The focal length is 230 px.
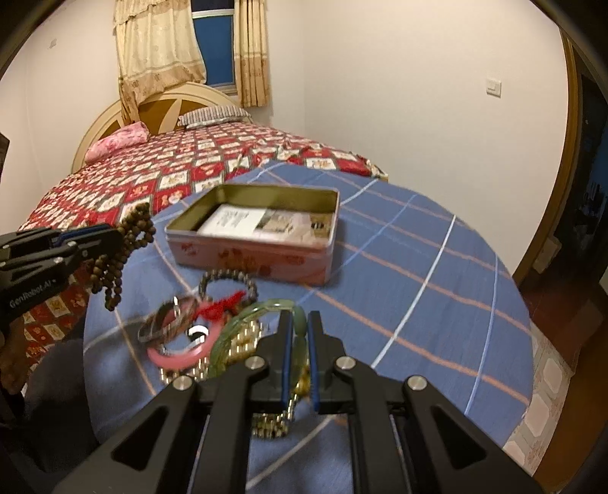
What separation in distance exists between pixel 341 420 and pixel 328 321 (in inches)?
3.67

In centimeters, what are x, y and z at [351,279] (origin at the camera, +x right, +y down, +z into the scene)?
(6.0, 2.2, 24.8)

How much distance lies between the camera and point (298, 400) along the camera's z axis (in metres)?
0.148

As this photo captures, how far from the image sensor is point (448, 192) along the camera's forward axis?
1.154 meters

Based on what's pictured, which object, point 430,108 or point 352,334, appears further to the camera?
point 430,108

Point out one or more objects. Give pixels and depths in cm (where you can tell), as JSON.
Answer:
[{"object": "open pink rectangular tin box", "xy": [258, 258], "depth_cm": 23.7}, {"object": "blue plaid-covered round worktop", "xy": [418, 258], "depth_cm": 27.3}, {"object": "translucent green jade bangle", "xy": [247, 319]}]

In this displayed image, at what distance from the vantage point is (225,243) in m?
0.234

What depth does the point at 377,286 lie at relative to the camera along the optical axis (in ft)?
0.786

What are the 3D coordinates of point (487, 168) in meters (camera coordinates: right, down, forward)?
(1.015, -0.482, 0.855)

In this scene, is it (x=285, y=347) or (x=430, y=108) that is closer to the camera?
(x=285, y=347)

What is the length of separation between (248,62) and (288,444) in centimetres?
257.4

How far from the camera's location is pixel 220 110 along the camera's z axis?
1672 millimetres

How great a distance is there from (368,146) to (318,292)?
5.816 feet

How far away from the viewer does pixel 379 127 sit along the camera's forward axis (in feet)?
4.756

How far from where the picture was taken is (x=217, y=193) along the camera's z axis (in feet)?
1.188

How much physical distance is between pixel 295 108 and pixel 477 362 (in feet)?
8.955

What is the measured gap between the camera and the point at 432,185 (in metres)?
1.247

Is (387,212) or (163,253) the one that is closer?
(163,253)
